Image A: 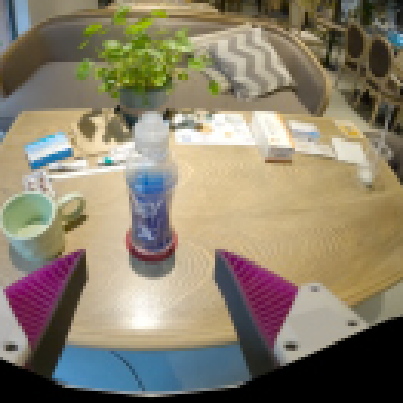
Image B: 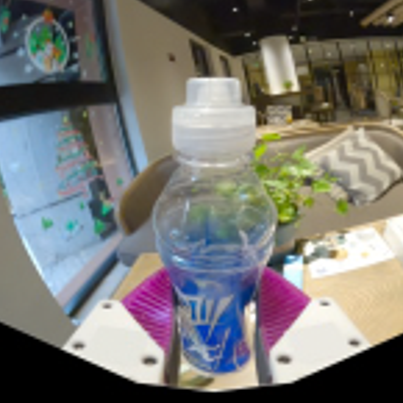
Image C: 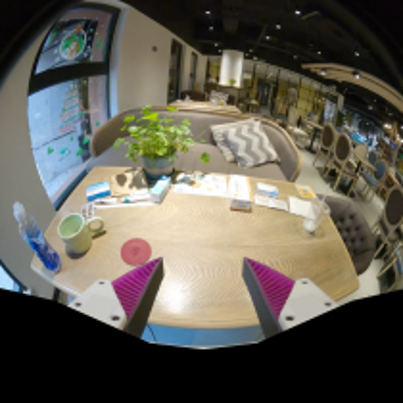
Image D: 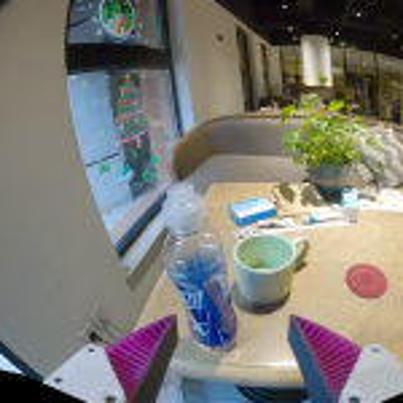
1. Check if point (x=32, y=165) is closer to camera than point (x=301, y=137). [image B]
yes
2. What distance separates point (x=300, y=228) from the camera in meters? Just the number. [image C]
0.536
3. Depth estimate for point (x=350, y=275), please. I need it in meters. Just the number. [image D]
0.360
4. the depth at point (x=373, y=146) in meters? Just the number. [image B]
1.117
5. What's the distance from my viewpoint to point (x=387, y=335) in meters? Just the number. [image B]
0.258
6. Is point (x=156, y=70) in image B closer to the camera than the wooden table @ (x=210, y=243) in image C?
no
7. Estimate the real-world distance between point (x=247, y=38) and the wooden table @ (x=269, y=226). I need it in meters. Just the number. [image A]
1.261
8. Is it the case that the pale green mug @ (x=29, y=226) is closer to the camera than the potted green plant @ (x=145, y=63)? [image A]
yes
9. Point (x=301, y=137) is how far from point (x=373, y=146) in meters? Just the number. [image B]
0.468
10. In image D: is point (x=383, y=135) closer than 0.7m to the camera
no
